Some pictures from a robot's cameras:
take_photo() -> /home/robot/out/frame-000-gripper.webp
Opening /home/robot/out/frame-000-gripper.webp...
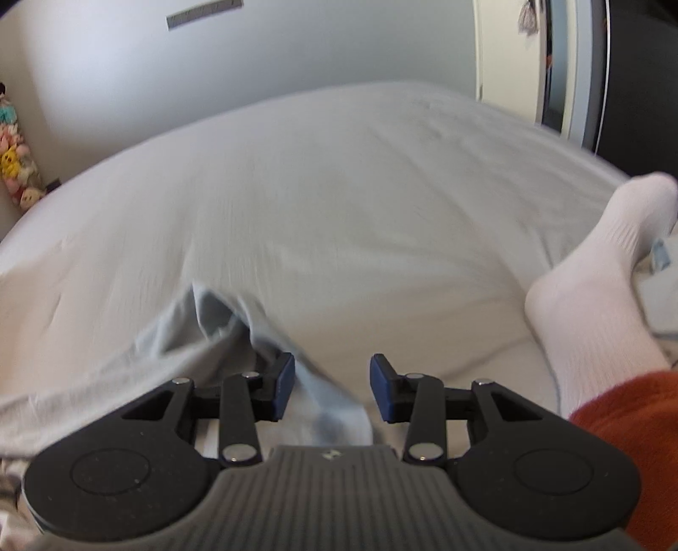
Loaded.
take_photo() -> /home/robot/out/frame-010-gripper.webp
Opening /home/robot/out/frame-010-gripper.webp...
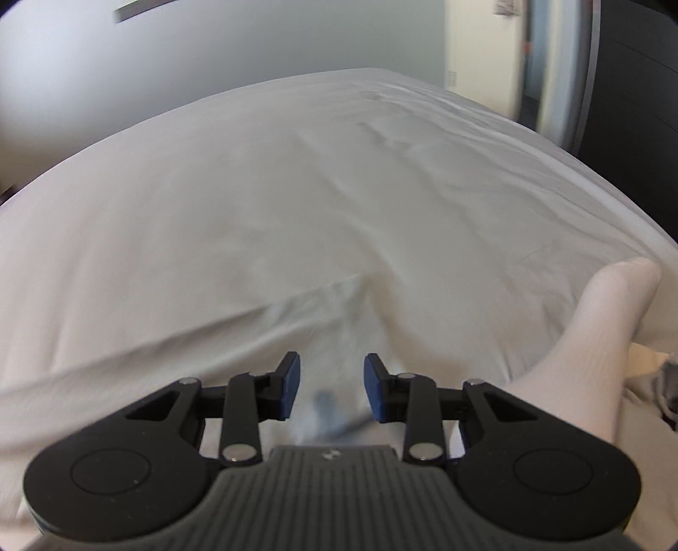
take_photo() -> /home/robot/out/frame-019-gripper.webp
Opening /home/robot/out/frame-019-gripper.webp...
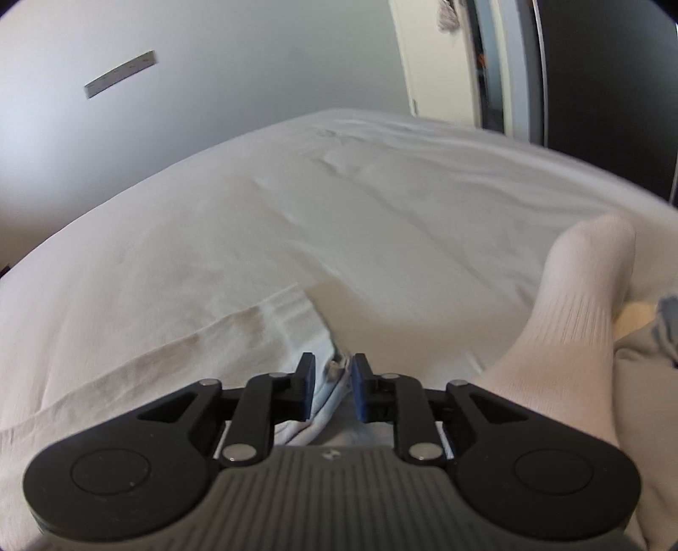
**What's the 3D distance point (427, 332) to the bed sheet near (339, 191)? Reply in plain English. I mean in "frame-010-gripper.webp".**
About 19.4 centimetres apart.

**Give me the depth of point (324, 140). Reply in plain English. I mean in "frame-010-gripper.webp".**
Its depth is about 43.8 centimetres.

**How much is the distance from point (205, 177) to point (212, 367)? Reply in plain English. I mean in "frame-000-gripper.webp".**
Best guess: 41.4 centimetres.

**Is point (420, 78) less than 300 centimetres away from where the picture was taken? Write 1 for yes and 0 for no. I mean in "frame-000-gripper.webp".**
1

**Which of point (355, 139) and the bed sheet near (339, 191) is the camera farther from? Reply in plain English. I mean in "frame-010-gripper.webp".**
Probably point (355, 139).

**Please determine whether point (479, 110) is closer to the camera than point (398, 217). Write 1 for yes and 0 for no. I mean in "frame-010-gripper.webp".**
0

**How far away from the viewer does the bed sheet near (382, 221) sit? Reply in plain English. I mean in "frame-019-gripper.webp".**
Depth: 33.0 centimetres.

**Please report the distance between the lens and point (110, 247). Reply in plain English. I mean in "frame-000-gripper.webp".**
That's 39.1 centimetres.

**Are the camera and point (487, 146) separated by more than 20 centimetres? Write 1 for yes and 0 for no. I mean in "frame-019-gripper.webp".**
1

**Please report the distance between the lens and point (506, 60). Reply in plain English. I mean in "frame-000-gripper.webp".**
125.7 centimetres from the camera.

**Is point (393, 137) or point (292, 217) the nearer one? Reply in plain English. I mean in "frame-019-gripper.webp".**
That's point (292, 217).

